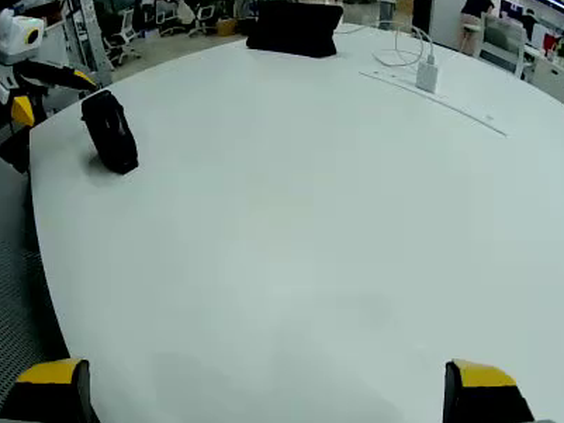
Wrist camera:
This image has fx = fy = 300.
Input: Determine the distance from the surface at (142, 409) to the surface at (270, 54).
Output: 0.699 metres.
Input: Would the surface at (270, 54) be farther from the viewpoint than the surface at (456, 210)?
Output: Yes.
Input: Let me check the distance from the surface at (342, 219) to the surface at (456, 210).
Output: 0.118 metres.
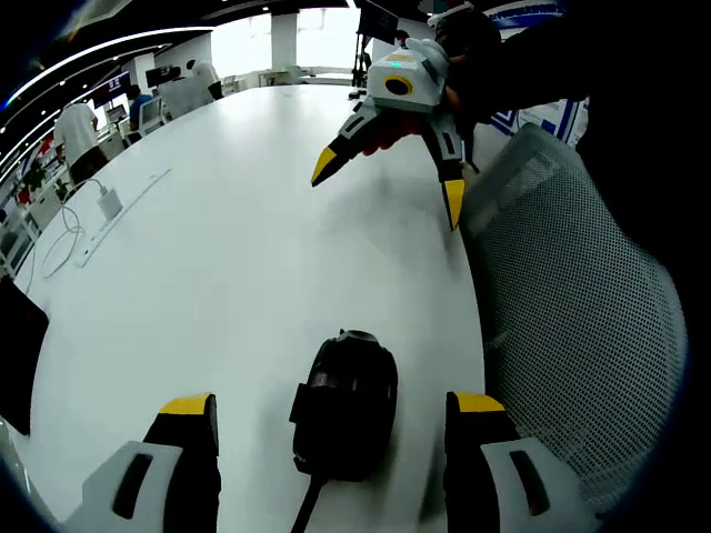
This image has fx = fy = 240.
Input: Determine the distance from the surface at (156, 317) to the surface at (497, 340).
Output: 0.364 metres.
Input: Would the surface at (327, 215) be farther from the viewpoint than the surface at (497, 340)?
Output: Yes.
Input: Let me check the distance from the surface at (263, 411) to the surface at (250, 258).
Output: 0.158 metres.
